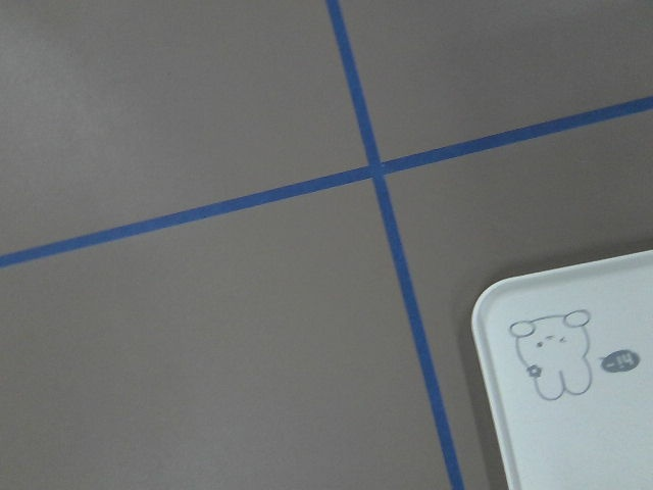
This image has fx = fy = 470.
The depth of the surface at 191,322 is 15.2 inches.
The z-distance from the camera to the surface at 277,53 is 15.2 inches.
Seen from the camera, the surface at 539,418 lies at a depth of 14.2 inches.
Along the camera's viewing axis, the surface at 297,314 is 14.9 inches out.
The distance between the lens and the surface at 352,27 is 15.0 inches.
